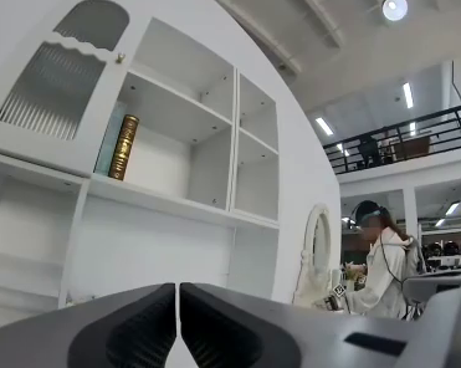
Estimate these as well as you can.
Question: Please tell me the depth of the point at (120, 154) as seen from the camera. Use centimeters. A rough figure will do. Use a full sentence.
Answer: The range from the camera to the point at (120, 154) is 45 centimeters.

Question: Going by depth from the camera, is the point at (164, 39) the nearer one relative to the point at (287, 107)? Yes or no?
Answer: yes

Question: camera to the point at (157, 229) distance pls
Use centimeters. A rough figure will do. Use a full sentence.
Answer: The point at (157, 229) sits 64 centimeters from the camera.

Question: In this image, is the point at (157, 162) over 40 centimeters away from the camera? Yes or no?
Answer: yes

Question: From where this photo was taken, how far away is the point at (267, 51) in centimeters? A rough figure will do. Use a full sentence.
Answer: From the viewpoint of this photo, the point at (267, 51) is 456 centimeters away.

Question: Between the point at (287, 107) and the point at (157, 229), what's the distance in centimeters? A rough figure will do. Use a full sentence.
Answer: From the point at (287, 107) to the point at (157, 229) it is 157 centimeters.

